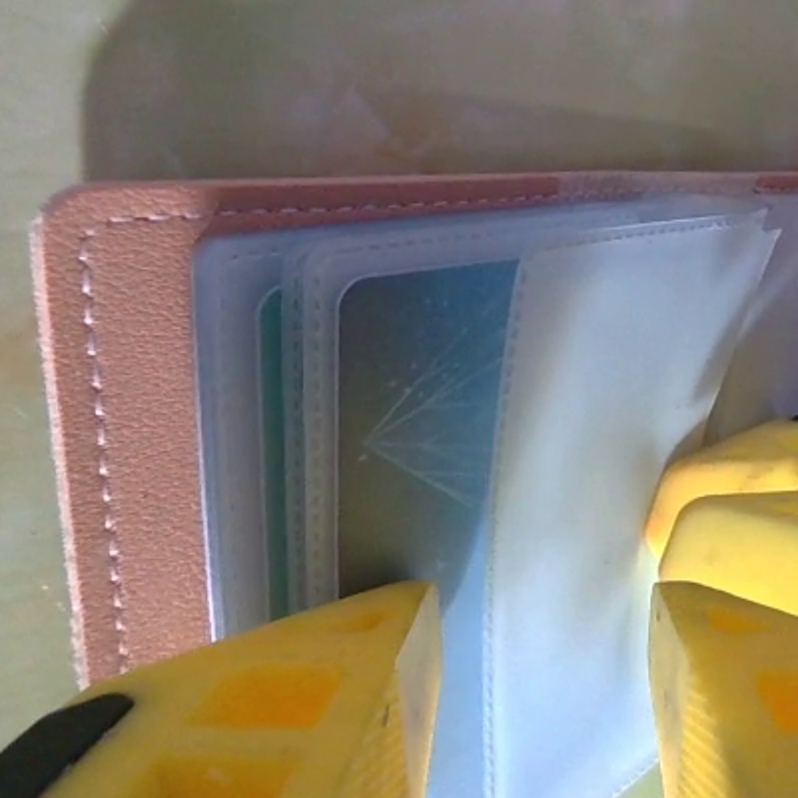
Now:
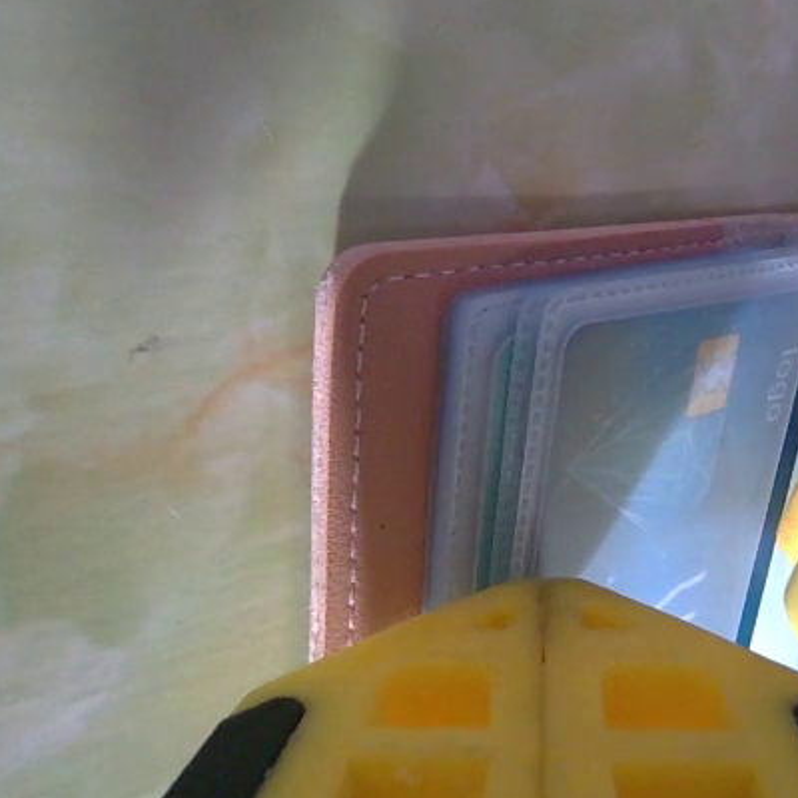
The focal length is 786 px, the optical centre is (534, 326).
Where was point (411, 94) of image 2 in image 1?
[261, 9]
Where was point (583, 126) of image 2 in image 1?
[455, 57]
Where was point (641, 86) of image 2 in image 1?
[517, 22]
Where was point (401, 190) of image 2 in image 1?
[256, 105]
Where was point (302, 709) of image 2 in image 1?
on the gripper
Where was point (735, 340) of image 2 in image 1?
moved
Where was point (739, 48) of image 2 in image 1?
out of view
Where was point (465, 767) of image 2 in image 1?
on the gripper
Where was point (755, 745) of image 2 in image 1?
on the gripper
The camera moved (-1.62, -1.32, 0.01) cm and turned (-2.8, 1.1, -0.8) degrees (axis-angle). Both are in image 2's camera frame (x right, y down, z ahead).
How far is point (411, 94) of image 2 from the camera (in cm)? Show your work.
In image 1: (261, 9)
Lens distortion: small
Corrected for the turn = (261, 9) rotated by (2.8, -1.1, 0.8) degrees = (243, -43)
Parallax in x = 243 - 411 = -168 px
Pixels from centre = 243 - 534 = -291 px
Depth = (focal length * move right - pixels from centre * move ahead) / parallax = (786 * (-1.62) - (-291) * 0.01) / (-168) = (-1273.32 - (-2.91)) / (-168) = -1270.41 / (-168) = 7.6 cm
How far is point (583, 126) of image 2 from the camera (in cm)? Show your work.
In image 1: (455, 57)
Lens distortion: small
Corrected for the turn = (455, 57) rotated by (2.8, -1.1, 0.8) degrees = (442, 11)
Parallax in x = 442 - 583 = -141 px
Pixels from centre = 442 - 534 = -92 px
Depth = (focal length * move right - pixels from centre * move ahead) / parallax = (786 * (-1.62) - (-92) * 0.01) / (-141) = (-1273.32 - (-0.92)) / (-141) = -1272.4 / (-141) = 9.0 cm
